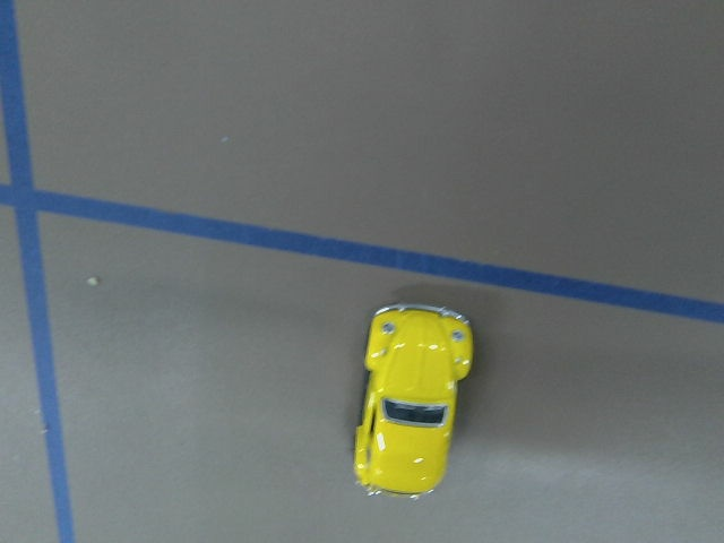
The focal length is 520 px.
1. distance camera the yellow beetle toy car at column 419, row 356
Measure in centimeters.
23.6 cm.
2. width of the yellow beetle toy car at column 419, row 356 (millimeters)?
42 mm.
